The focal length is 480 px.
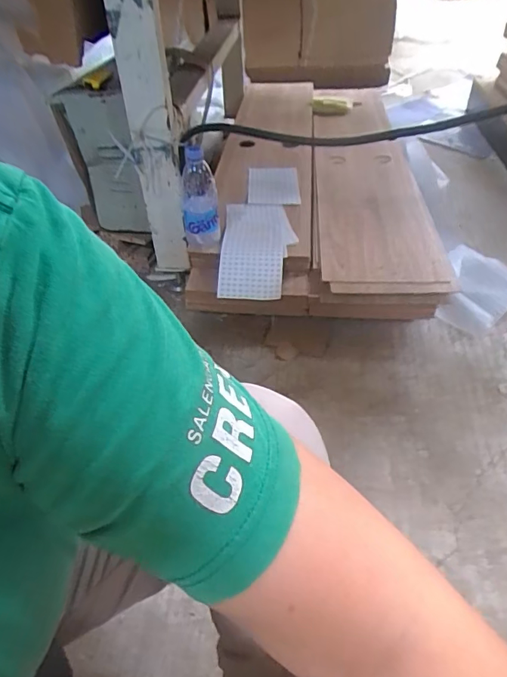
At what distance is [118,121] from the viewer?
93.9 centimetres

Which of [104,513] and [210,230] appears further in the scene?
[210,230]

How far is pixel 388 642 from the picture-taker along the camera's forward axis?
0.19m

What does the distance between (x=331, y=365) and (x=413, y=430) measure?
0.21 metres

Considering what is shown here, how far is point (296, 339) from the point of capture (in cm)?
102.7

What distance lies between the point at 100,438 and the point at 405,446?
749 mm

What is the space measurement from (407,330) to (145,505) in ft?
3.07

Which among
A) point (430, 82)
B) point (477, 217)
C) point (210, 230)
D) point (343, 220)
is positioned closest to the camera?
point (210, 230)

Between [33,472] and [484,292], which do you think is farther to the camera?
[484,292]

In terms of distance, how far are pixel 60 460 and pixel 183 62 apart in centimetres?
128.3

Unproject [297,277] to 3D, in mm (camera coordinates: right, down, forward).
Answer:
(93, -128, 998)

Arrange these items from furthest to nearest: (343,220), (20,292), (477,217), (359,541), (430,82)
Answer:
(430,82) → (477,217) → (343,220) → (359,541) → (20,292)

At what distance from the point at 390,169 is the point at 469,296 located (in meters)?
0.46

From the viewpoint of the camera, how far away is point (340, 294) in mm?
932

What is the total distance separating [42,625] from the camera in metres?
0.24

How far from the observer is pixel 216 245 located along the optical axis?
3.241 feet

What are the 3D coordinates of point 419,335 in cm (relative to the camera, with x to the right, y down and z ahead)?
(35.4, -0.7, 101.3)

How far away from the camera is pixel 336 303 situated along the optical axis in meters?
0.95

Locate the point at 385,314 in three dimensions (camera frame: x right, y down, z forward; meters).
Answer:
(0.268, -0.049, 0.964)

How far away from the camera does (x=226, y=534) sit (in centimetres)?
17.3

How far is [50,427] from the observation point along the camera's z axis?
0.494 ft

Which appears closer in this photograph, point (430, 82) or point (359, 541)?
point (359, 541)

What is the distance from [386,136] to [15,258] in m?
0.70
